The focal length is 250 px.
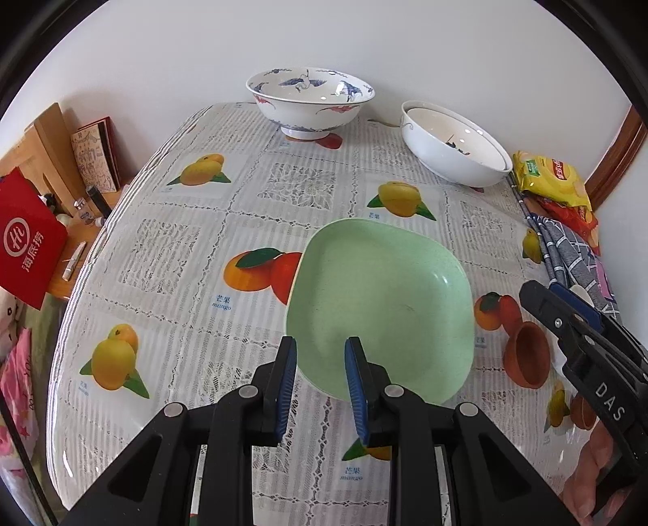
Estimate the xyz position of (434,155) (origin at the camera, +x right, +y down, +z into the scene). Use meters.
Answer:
(0.148, -0.164, 0.268)

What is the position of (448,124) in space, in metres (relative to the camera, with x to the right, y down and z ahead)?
(0.232, -0.284, 0.337)

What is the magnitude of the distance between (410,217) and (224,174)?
0.736 feet

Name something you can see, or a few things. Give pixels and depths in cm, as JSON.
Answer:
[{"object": "blue-and-white crane bowl", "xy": [309, 106], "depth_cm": 23.3}, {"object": "pale green squarish plate", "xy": [380, 299], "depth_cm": 20.1}]

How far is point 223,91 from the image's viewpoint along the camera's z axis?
0.349 meters

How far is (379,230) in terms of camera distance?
7.88 inches

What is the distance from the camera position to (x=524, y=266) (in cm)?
26.0

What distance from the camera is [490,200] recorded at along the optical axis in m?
0.315

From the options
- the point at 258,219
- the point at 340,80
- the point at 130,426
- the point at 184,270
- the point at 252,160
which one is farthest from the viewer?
the point at 340,80

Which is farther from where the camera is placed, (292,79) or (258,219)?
(292,79)

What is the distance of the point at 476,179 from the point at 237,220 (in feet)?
1.003

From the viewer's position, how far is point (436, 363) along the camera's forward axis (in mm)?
175

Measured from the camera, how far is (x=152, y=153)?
1.511 feet

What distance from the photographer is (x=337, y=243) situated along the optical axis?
0.201 meters

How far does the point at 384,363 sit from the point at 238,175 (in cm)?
25.2

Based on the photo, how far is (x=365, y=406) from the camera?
73 mm

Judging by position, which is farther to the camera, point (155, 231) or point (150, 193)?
point (150, 193)

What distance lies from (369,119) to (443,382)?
1.401 ft
